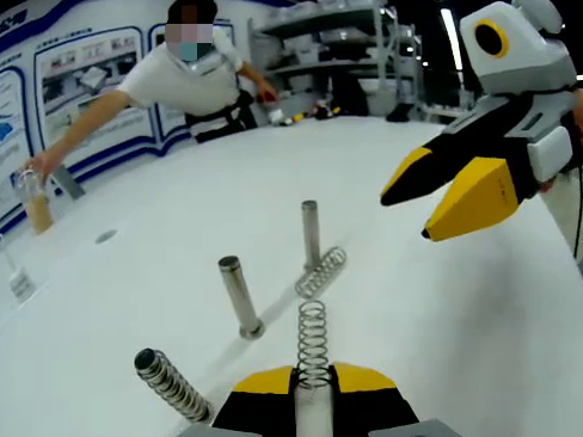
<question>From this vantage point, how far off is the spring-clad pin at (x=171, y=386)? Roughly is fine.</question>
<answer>8 cm</answer>
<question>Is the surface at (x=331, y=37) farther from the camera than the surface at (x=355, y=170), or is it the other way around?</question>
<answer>The surface at (x=331, y=37)</answer>
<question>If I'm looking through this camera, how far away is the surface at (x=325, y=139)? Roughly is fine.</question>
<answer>77 cm</answer>
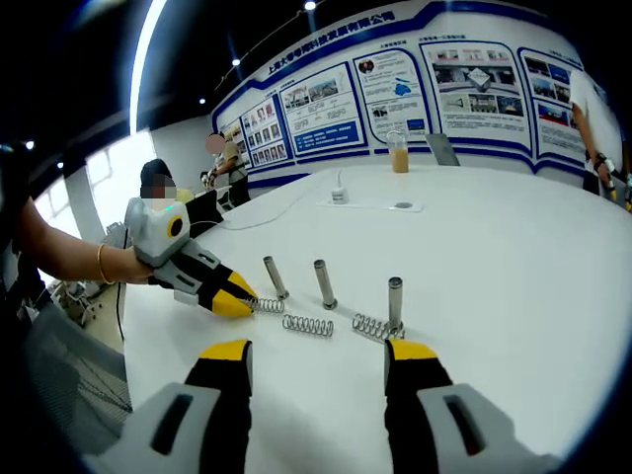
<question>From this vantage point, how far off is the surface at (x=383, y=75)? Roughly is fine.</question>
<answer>152 cm</answer>
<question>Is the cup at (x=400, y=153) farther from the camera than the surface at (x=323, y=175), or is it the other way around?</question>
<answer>The surface at (x=323, y=175)</answer>
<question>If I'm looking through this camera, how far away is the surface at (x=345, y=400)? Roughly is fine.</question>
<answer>13 cm</answer>
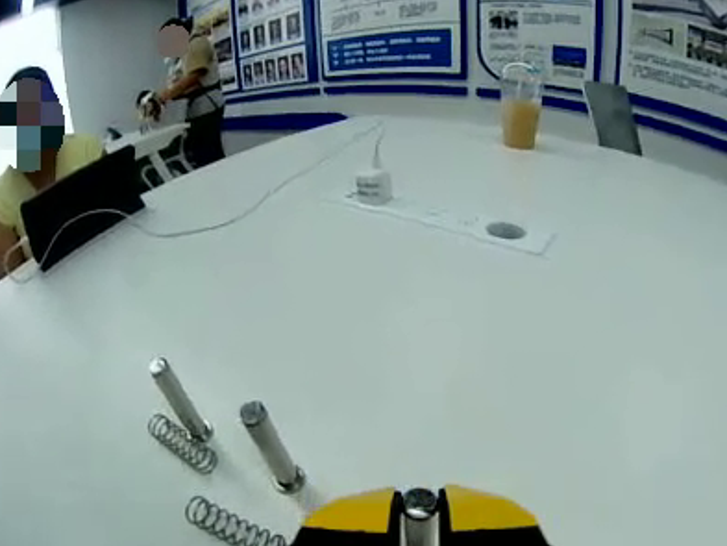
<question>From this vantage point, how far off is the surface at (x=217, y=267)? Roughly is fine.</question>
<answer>38 cm</answer>
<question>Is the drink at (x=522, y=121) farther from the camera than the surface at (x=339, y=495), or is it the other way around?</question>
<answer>The drink at (x=522, y=121)</answer>
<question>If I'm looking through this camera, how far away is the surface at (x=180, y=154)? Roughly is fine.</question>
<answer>212 cm</answer>
